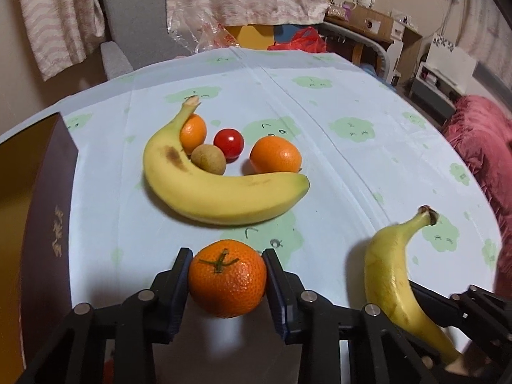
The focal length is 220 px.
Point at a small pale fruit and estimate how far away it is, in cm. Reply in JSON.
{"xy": [207, 157], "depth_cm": 15.8}
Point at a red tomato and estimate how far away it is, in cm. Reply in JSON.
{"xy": [228, 140], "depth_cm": 17.2}
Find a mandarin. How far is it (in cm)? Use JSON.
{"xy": [193, 133], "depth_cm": 16.9}
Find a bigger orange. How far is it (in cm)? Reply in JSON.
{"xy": [226, 273], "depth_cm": 9.1}
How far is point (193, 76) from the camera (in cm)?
29.5
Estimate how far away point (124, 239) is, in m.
0.142
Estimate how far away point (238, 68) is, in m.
0.308
